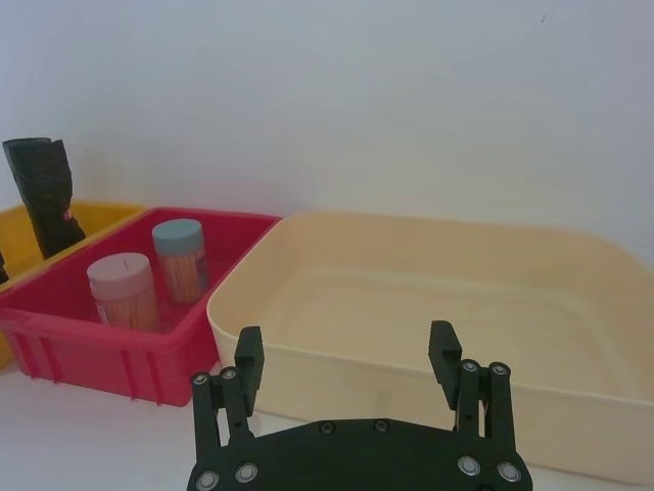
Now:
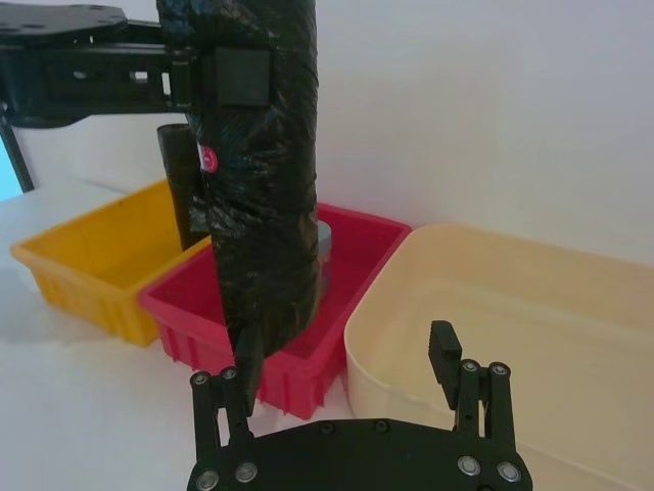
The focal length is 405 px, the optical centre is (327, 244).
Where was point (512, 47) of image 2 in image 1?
[340, 45]
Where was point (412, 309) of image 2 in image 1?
[290, 293]
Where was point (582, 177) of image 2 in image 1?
[417, 152]
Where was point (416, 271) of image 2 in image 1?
[291, 258]
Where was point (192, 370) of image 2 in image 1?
[56, 381]
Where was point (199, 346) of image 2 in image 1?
[58, 348]
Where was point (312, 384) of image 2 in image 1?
[177, 359]
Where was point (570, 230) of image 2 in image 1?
[417, 201]
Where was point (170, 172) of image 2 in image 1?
[23, 187]
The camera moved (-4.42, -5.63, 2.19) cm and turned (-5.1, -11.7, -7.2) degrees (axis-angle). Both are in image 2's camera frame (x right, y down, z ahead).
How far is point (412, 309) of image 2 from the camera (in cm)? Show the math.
Same point in image 1: (290, 293)
Lens distortion: small
With the camera's turn undone = (290, 293) rotated by (5.1, 11.7, 7.2) degrees = (369, 257)
Parallax in y = 257 - 309 = -52 px
Pixels from centre = 257 - 244 = 13 px
Depth = (focal length × move down - pixels from centre × move ahead) / parallax = (405 × (-5.63) - 13 × 2.19) / (-52) = (-2280.15 - 28.47) / (-52) = -2308.62 / (-52) = 44.4 cm
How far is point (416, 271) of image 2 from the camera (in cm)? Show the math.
Same point in image 1: (291, 258)
Lens distortion: small
With the camera's turn undone = (291, 258) rotated by (5.1, 11.7, 7.2) degrees = (375, 222)
Parallax in y = 222 - 271 = -49 px
Pixels from centre = 222 - 244 = -22 px
Depth = (focal length × move down - pixels from centre × move ahead) / parallax = (405 × (-5.63) - (-22) × 2.19) / (-49) = (-2280.15 - (-48.18)) / (-49) = -2231.97 / (-49) = 45.6 cm
